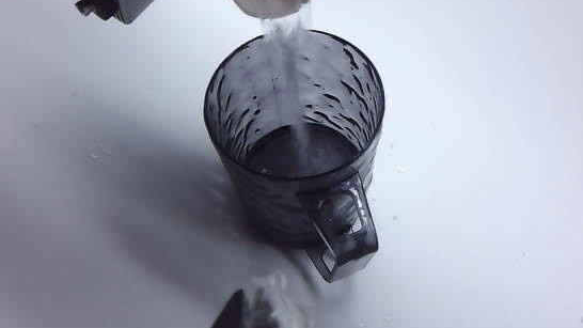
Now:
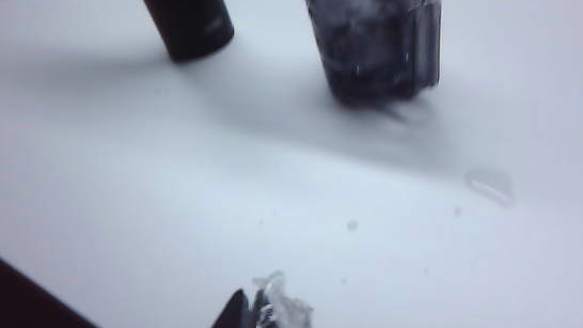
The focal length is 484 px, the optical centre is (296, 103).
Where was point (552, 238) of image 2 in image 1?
out of view
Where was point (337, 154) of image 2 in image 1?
hidden
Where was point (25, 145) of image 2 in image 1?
out of view
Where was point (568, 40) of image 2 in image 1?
[538, 208]
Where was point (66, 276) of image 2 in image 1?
out of view
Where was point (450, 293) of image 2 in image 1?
out of view
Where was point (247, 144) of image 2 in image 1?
[126, 268]
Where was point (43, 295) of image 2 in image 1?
out of view
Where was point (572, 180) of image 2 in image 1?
out of view
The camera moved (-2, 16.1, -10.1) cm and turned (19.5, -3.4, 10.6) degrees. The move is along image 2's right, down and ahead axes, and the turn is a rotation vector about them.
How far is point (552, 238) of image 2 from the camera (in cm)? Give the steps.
Same point in image 1: out of view, so can't triangulate
Depth by eye ≈ 22.6 cm
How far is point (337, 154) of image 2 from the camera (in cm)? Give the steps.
Same point in image 1: hidden, so can't triangulate
Depth by eye ≈ 29.9 cm
